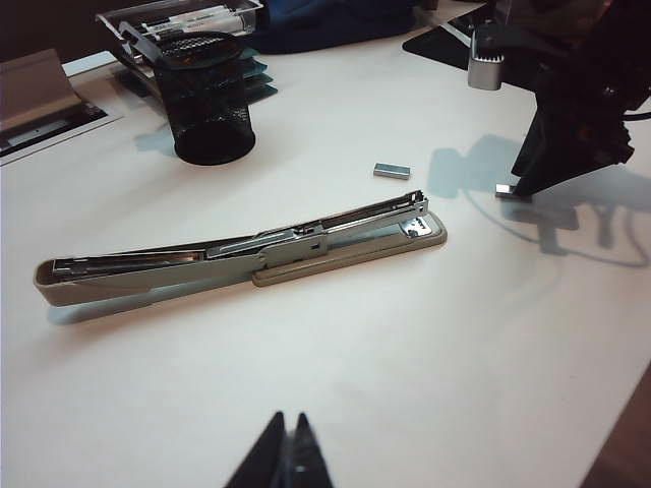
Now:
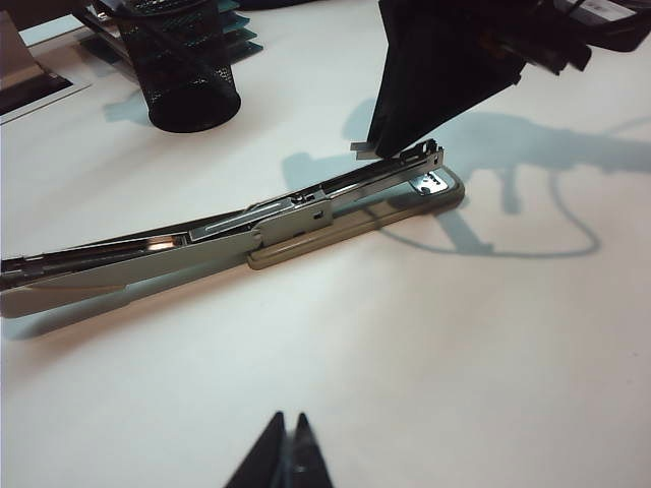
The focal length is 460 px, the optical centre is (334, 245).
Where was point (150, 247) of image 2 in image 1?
[172, 260]
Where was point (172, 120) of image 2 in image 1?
[194, 154]
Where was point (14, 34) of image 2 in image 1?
[58, 66]
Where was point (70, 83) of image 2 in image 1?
[105, 114]
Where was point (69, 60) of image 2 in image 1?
[105, 92]
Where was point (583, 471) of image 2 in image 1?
[520, 470]
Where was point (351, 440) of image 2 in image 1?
[330, 435]
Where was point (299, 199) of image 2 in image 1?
[301, 231]
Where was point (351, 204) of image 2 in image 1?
[345, 239]
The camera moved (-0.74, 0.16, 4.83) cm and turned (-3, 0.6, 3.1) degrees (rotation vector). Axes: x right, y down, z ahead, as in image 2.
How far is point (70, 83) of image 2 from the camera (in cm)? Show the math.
In image 1: (105, 114)
Lens distortion: small
With the camera's turn undone = (105, 114) rotated by (3, -0.6, -3.1) degrees = (88, 100)
Shift in x = 88 - 70 = 18 px
Pixels from centre = 88 - 334 = -246 px
Depth = (focal length * move right - pixels from centre * move ahead) / shift = (460 * (-0.74) - (-246) * 4.83) / 18 = (-340.4 - (-1188.18)) / 18 = 847.78 / 18 = 47.1 cm
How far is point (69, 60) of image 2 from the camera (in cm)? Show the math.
In image 1: (105, 92)
Lens distortion: small
With the camera's turn undone = (105, 92) rotated by (3, -0.6, -3.1) degrees = (86, 77)
Shift in x = 86 - 69 = 17 px
Pixels from centre = 86 - 334 = -248 px
Depth = (focal length * move right - pixels from centre * move ahead) / shift = (460 * (-0.74) - (-248) * 4.83) / 17 = (-340.4 - (-1197.84)) / 17 = 857.44 / 17 = 50.4 cm
